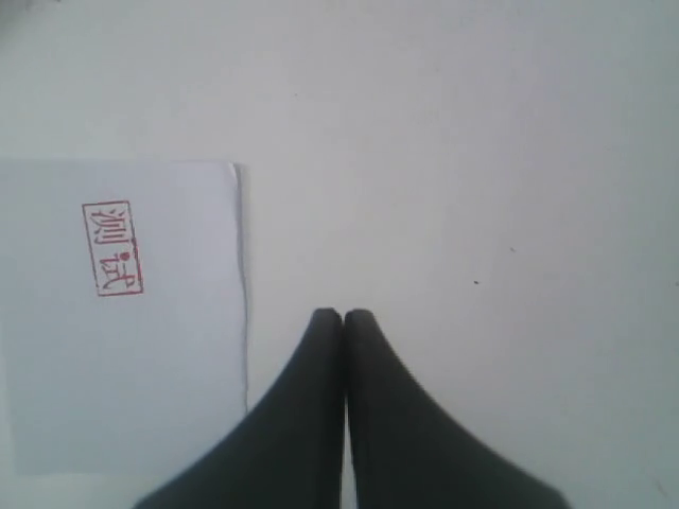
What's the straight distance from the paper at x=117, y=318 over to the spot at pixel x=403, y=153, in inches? approximately 5.7 inches
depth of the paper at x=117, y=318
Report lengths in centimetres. approximately 23.4 centimetres
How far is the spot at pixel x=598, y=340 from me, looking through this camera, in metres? approximately 0.225 metres
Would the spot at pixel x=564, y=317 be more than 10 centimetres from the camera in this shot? yes
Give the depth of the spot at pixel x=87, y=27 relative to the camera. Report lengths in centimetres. approximately 22.1 centimetres
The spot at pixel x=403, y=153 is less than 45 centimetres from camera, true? yes
